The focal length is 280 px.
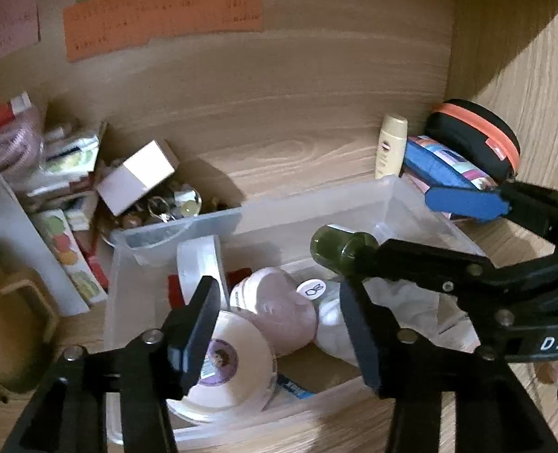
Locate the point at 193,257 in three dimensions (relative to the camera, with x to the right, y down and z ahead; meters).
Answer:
(-0.058, 0.022, 0.186)

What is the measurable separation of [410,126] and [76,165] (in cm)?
44.2

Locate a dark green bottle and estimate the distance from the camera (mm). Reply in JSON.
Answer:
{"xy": [337, 251], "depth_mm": 220}

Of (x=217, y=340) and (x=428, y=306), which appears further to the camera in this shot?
(x=428, y=306)

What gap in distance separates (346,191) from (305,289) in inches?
4.29

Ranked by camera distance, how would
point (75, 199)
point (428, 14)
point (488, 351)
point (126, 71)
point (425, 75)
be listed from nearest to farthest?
1. point (488, 351)
2. point (75, 199)
3. point (126, 71)
4. point (428, 14)
5. point (425, 75)

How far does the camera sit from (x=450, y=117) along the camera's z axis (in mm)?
323

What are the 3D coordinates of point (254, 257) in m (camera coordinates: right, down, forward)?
(-0.023, 0.029, 0.264)

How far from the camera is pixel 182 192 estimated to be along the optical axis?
10.67 inches

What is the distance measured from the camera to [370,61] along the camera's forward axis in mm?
309

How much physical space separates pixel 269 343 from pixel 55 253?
191 mm

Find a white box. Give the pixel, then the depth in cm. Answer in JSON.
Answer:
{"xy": [139, 177], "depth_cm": 22.2}

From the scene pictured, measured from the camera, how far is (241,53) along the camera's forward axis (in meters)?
0.255

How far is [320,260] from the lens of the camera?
0.243 meters

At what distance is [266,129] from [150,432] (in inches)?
12.50

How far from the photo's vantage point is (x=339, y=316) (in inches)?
6.77

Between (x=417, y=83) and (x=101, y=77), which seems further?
(x=417, y=83)

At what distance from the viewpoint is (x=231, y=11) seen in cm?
22.3

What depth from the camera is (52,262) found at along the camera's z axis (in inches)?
7.09

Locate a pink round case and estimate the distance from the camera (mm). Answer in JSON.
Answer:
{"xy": [276, 308], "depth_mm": 169}

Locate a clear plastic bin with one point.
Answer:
(373,198)
